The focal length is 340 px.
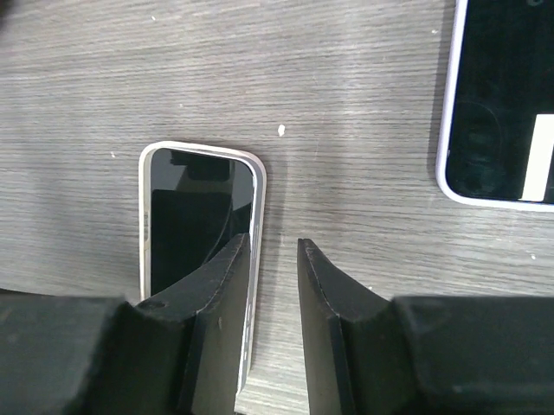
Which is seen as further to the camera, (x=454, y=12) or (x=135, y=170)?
(x=135, y=170)

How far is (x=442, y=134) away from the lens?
145 mm

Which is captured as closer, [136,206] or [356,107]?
[356,107]

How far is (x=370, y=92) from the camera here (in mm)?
160

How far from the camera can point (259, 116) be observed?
17.9cm

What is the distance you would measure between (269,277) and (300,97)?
0.334 ft

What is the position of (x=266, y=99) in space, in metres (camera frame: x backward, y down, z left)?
(-0.176, -0.056, 0.006)

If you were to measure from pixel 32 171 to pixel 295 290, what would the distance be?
20.5 cm

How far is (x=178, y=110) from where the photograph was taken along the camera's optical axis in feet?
0.634

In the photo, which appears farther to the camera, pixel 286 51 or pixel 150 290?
pixel 150 290

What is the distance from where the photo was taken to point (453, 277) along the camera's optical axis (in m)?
0.167

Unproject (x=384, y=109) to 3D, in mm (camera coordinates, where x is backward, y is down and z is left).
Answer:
(-159, -46, -50)

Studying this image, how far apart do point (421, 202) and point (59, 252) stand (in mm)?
252

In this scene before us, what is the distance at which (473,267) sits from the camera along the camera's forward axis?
0.533ft

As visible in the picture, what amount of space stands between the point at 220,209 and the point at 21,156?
0.164 meters

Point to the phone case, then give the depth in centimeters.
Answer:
[493,105], 13.6 centimeters

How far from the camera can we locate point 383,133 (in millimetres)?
162

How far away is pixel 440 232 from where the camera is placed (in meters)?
0.164
